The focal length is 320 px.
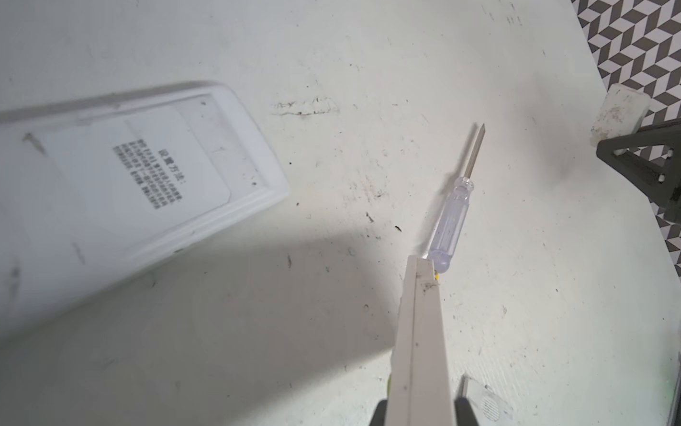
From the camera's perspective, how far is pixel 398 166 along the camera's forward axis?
0.21 m

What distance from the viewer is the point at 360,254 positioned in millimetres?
180

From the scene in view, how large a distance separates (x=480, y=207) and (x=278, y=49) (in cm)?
17.3

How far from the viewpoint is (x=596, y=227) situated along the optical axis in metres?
0.34

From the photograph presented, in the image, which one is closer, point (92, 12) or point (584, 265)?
point (92, 12)

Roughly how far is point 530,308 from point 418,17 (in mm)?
246

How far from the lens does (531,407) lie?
0.21m

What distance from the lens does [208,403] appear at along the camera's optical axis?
0.434 ft

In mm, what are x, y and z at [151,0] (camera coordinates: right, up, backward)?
(-80, 88, -170)

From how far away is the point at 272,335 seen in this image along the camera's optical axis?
0.489 feet

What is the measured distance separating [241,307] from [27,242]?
0.213 ft

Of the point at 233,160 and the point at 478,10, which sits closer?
the point at 233,160

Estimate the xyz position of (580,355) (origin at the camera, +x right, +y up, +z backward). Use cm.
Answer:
(22.1, -12.3, -25.4)

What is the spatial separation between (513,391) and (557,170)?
9.33 inches

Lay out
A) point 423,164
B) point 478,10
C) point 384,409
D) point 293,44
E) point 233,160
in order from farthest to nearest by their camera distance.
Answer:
point 478,10 > point 423,164 > point 293,44 > point 233,160 > point 384,409

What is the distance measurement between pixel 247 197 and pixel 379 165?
89mm

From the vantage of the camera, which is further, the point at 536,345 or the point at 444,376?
the point at 536,345

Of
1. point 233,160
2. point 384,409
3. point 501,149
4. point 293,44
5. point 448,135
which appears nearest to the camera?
point 384,409

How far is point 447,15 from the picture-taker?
0.971 ft

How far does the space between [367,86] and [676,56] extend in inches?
23.39

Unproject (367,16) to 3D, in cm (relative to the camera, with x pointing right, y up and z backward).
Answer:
(2.3, 13.2, -24.0)

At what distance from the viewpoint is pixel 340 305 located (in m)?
0.17

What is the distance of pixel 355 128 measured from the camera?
20.5cm
